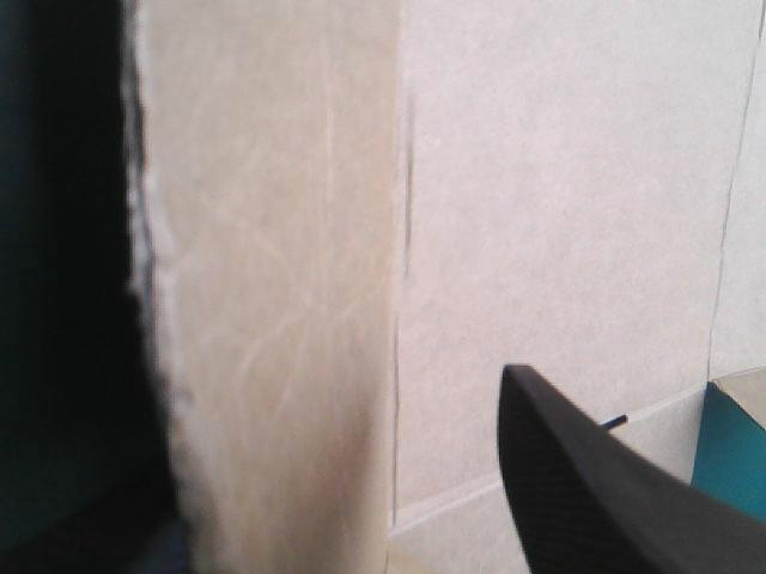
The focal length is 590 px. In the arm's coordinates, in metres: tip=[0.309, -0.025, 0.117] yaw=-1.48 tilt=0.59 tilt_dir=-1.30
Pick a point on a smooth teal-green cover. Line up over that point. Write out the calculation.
Smooth teal-green cover: pixel (730, 460)
Where the gripper would land: (302, 351)
Gap right in the image ≈ 0.202 m
Gap up in the image ≈ -0.103 m
Image right, in the arm's axes = (cos(yaw), sin(yaw)) = (cos(-1.48), sin(-1.48)) = (0.091, -0.996)
Image up, in the arm's axes = (-sin(yaw), cos(yaw)) = (0.996, 0.091)
Move = gap right · image right + gap up · image up = 0.202 · (0.091, -0.996) + (-0.103) · (0.996, 0.091) = (-0.084, -0.211) m
Target = tip + move = (0.309, -0.025) + (-0.084, -0.211) = (0.225, -0.236) m
Distance to move = √((-0.084)² + (-0.211)²) = 0.227 m
Lined up before the move (within 0.02 m)? 0.227 ≥ 0.02, so no
